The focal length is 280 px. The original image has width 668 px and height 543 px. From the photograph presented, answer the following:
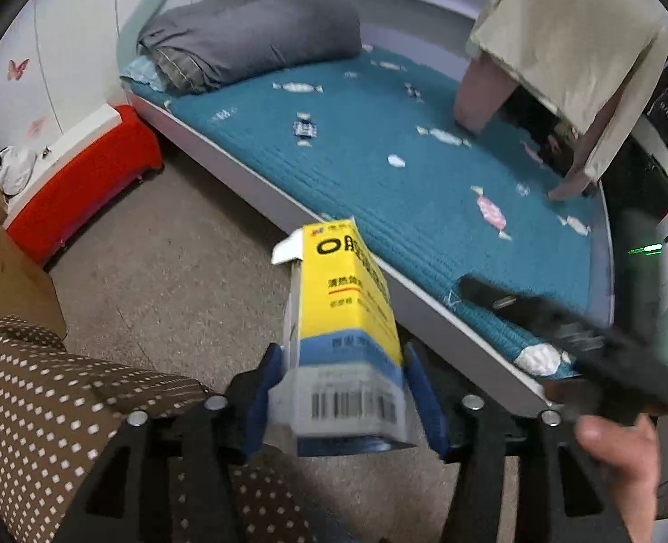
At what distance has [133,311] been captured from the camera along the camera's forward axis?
0.78m

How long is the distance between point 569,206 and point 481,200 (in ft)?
1.46

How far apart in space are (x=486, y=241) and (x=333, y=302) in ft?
1.74

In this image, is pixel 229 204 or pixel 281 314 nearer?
pixel 281 314

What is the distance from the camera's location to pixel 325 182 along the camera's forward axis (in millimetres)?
550

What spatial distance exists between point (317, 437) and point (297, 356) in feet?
0.10

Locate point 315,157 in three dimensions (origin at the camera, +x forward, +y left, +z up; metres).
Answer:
(0.592, 0.043, 0.258)

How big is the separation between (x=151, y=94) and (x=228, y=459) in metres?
1.24

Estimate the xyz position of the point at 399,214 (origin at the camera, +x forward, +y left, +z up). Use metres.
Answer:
(0.525, -0.128, 0.112)

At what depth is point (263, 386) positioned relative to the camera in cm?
8.5

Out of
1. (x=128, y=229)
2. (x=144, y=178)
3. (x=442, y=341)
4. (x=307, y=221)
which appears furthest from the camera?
(x=144, y=178)

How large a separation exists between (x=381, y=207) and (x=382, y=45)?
134.5 centimetres

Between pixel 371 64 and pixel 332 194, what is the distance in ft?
3.12

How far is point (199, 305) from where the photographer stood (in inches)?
32.68

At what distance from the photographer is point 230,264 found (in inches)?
35.93

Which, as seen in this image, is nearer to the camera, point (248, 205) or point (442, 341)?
point (442, 341)

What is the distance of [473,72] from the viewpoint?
0.55 m

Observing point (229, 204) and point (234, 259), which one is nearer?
point (234, 259)

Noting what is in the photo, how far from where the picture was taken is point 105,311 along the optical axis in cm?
75.5

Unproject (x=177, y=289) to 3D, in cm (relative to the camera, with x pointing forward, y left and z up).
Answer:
(84.4, 53.8, -5.8)

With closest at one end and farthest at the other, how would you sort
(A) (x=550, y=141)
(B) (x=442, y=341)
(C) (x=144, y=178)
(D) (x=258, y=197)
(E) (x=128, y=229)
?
(B) (x=442, y=341), (D) (x=258, y=197), (A) (x=550, y=141), (E) (x=128, y=229), (C) (x=144, y=178)

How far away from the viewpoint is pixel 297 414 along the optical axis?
0.07 m

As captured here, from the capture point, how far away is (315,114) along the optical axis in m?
0.70
